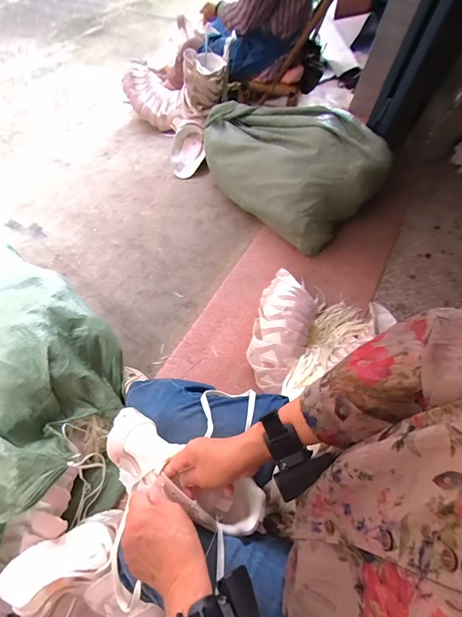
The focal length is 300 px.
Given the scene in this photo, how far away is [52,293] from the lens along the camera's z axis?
779 millimetres

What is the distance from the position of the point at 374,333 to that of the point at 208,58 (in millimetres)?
1460

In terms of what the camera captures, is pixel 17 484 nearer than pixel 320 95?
Yes

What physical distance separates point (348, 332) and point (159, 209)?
970 millimetres

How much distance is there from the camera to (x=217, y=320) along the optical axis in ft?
3.418

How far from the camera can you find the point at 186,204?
4.639 ft

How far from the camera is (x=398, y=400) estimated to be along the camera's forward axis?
291 millimetres

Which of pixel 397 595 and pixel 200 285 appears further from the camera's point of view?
pixel 200 285

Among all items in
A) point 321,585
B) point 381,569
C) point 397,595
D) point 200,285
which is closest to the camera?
point 397,595

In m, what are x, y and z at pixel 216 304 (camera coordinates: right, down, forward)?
(-0.051, -0.013, 1.080)

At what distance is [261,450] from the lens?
33.3 cm

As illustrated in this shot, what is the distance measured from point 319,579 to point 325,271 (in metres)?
0.994

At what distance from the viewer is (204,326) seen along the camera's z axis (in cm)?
103.1

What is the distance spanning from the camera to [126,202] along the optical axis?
1376 mm

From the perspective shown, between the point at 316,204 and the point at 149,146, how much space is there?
1048mm

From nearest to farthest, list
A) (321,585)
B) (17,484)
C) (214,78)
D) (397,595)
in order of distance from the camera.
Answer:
(397,595), (321,585), (17,484), (214,78)

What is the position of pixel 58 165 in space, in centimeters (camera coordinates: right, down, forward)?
(-88.4, -73.1, 154.2)

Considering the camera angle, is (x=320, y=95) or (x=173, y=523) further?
(x=320, y=95)

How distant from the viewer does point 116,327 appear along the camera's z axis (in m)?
1.031

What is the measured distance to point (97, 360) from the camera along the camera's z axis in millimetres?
810

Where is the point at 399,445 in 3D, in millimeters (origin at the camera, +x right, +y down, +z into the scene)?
(137, 111, 244)

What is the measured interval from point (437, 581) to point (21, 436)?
74.3 centimetres

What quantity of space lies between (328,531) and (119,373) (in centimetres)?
65.9
